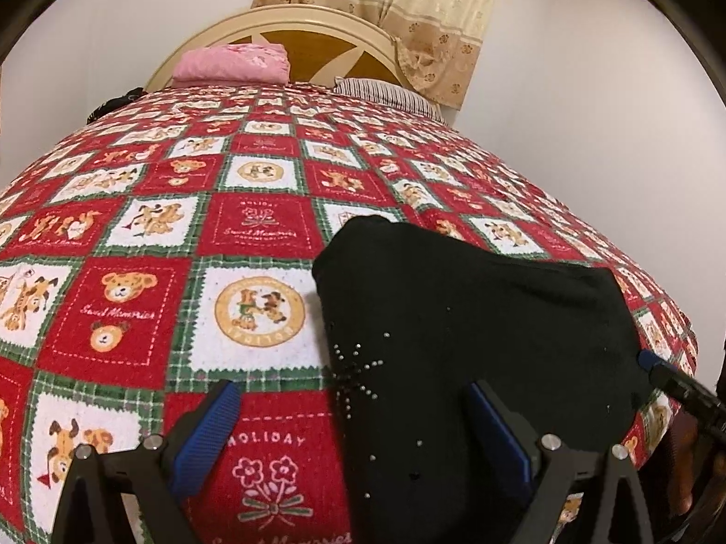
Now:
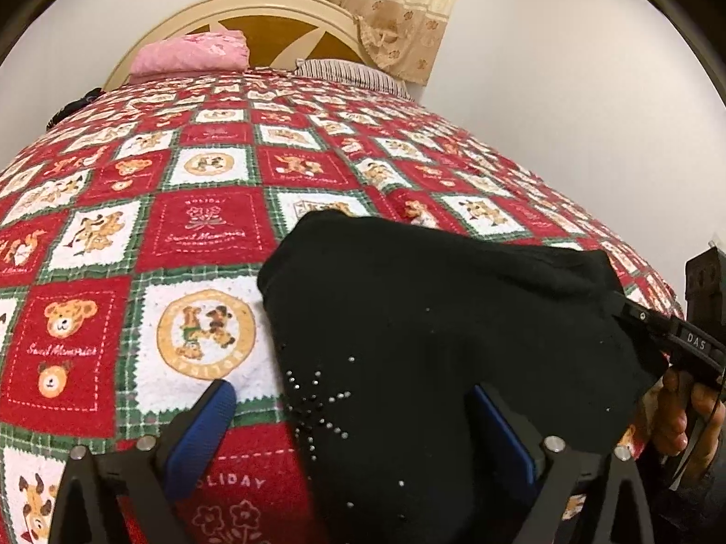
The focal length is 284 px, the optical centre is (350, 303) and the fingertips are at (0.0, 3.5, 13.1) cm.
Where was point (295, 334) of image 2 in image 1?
[342, 316]
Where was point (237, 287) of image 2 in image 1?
[290, 277]
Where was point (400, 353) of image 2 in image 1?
[430, 338]
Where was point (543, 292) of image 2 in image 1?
[552, 300]
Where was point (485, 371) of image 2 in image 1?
[494, 365]
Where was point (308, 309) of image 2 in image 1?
[356, 297]
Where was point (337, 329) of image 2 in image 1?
[379, 315]
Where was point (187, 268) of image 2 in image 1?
[244, 257]
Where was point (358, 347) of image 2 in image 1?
[396, 330]
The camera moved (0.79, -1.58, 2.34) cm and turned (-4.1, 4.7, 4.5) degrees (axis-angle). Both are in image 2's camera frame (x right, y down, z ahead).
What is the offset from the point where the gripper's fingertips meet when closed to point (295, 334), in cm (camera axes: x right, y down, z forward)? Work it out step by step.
Same point in image 1: (342, 316)
Lens distortion: small
With the camera's turn undone = (342, 316) rotated by (4.1, -4.7, -4.5) degrees = (319, 297)
Disparity in y = 297 - 334 = -37 px
Pixels from centre = 297 - 303 = -6 px
Depth = (focal length × move down - pixels from centre × move ahead) / disparity = (284 × (-1.58) - (-6) × 2.34) / (-37) = (-448.72 - (-14.04)) / (-37) = -434.68 / (-37) = 11.7 cm
Right of the camera = (x - centre x) × depth / focal length = (295 - 350) × 11.7 / 284 = -2.3 cm
Down from the camera = (y - centre y) × depth / focal length = (334 - 303) × 11.7 / 284 = 1.3 cm
Offset = (right, down, depth) - fingertips = (-2.3, 1.3, 11.7) - (0.0, 3.5, 13.1) = (-2.3, -2.2, -1.4) cm
Between the fingers? no
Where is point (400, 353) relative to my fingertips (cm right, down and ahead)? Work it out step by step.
Same point in image 1: (430, 338)
Lens distortion: small
With the camera's turn undone = (430, 338) rotated by (4.1, -4.7, -4.5) degrees = (407, 312)
Disparity in y = 312 - 353 = -41 px
Pixels from centre = 312 - 303 = 9 px
Depth = (focal length × move down - pixels from centre × move ahead) / disparity = (284 × (-1.58) - 9 × 2.34) / (-41) = (-448.72 - 21.06) / (-41) = -469.78 / (-41) = 11.5 cm
Right of the camera = (x - centre x) × depth / focal length = (400 - 350) × 11.5 / 284 = 2.0 cm
Down from the camera = (y - centre y) × depth / focal length = (353 - 303) × 11.5 / 284 = 2.0 cm
Offset = (right, down, depth) - fingertips = (2.0, 2.0, 11.5) - (0.0, 3.5, 13.1) = (2.0, -1.5, -1.6) cm
Between the fingers? maybe
